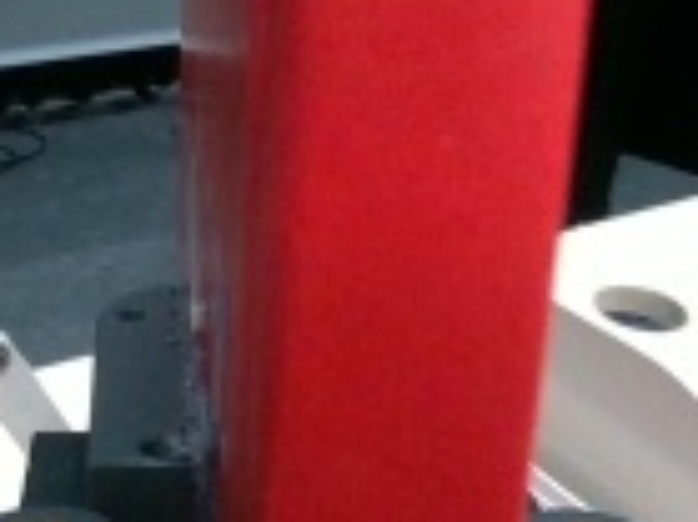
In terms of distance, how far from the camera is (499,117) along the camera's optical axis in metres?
0.052

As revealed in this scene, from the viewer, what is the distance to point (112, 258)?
190.9cm

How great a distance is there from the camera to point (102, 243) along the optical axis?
1954mm

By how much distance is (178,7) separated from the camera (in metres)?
2.179

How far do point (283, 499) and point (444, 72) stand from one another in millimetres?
22

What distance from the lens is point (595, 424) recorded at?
27.1cm

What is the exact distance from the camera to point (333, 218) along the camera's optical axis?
52 millimetres

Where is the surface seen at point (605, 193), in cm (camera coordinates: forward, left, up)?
(195.7, -42.3, 11.3)

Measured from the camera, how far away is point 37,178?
216.5 centimetres

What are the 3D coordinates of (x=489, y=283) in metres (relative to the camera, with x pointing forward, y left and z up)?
(0.054, -0.006, -0.001)

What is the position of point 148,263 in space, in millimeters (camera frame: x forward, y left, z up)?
(1910, 358, -4)

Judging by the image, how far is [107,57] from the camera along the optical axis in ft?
8.309

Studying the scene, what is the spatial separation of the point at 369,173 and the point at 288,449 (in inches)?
0.57

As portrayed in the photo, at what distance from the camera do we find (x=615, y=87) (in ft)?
6.183

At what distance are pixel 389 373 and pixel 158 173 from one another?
2226 millimetres

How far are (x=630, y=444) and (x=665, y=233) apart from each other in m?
0.470

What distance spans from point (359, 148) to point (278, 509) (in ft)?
0.062
